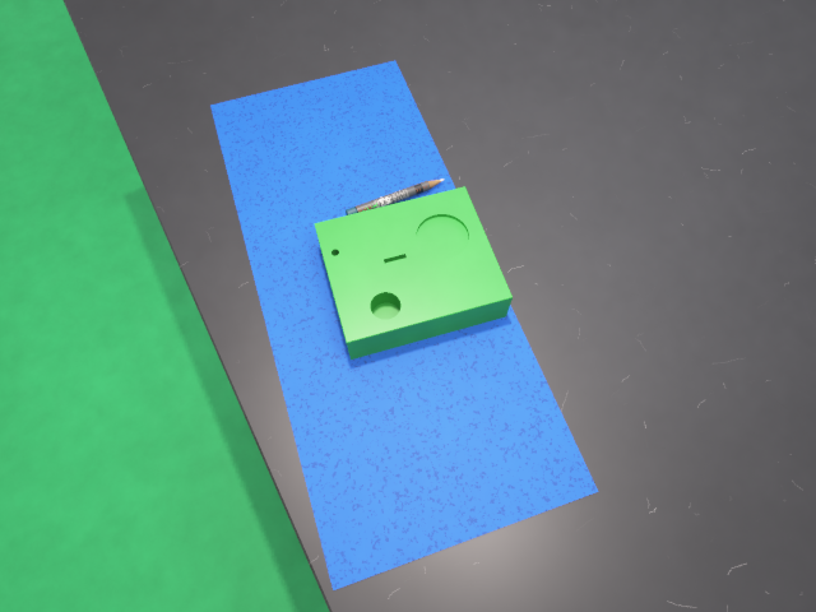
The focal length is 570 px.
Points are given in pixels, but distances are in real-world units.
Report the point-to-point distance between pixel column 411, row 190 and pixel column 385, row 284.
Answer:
about 5.2 in
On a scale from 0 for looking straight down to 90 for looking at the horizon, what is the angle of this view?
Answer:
about 27 degrees
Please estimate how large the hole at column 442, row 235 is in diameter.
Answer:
about 1.9 in
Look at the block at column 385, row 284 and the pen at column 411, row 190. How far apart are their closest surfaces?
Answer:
about 0.8 in
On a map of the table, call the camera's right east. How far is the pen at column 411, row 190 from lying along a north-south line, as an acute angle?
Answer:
about 66 degrees
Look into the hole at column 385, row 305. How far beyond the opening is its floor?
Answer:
about 0.8 in
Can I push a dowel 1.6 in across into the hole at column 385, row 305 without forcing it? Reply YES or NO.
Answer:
NO
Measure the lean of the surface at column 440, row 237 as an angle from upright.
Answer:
about 90 degrees
